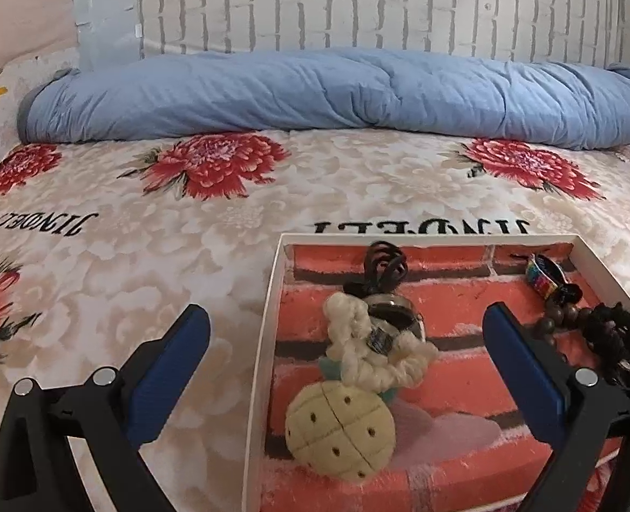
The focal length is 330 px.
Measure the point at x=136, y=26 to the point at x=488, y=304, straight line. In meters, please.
1.244m.

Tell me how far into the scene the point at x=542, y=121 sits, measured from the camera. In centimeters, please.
56.0cm.

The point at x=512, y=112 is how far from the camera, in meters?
0.566m.

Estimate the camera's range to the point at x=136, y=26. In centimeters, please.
81.5cm.

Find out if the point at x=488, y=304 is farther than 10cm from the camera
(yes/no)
Yes.

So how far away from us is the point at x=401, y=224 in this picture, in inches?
14.5in.

